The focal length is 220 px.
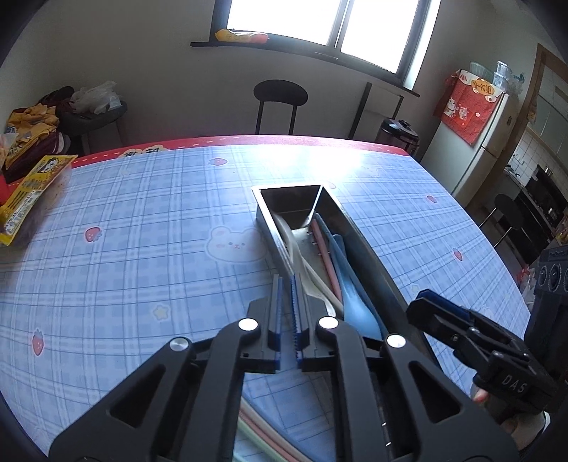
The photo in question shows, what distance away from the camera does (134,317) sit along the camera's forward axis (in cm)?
15.2

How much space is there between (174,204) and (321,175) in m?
0.238

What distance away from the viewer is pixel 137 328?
0.146m

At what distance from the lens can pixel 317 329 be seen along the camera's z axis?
0.243 ft

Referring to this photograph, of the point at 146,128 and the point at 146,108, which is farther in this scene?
the point at 146,128

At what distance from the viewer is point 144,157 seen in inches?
12.29

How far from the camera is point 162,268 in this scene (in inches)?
7.61

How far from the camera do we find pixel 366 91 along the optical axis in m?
1.128

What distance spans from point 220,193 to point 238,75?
0.906 m

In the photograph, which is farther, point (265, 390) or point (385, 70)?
point (385, 70)

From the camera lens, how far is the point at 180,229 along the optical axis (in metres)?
0.231

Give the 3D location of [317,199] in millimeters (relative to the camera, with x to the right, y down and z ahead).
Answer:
(44, -38, 282)

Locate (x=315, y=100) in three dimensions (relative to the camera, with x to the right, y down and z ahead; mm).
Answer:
(183, -735, 1100)

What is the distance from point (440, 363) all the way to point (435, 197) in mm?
385

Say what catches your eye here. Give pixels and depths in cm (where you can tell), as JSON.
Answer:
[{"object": "long steel utensil tray", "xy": [263, 204], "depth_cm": 22.4}, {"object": "black chair", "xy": [280, 96], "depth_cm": 85.8}, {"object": "fridge", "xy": [479, 142]}, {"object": "blue spoon", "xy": [355, 302], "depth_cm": 18.8}]

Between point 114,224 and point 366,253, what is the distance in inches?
11.62

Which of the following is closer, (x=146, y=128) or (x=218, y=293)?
(x=218, y=293)

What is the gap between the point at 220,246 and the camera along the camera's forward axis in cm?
22.7
